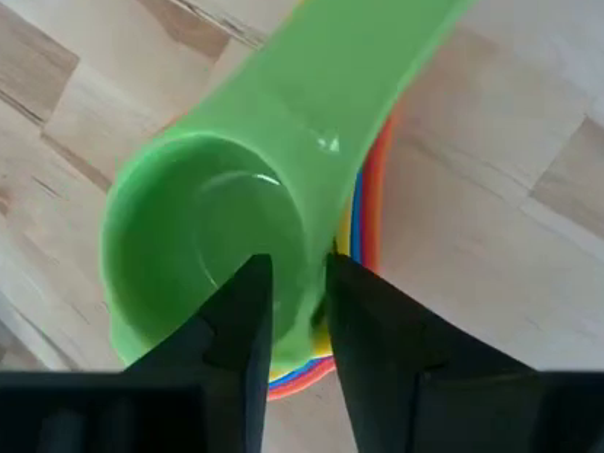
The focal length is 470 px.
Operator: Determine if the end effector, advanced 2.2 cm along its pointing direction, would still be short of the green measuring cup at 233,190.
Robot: Yes.
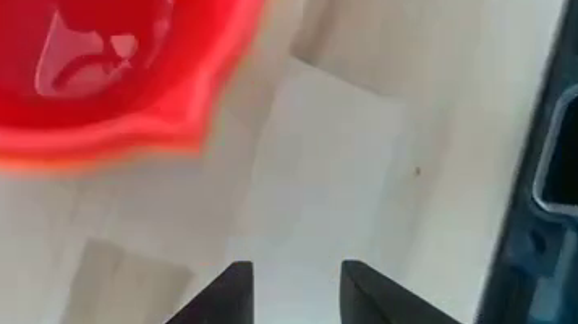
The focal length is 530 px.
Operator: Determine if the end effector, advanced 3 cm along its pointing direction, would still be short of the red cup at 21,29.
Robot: Yes.
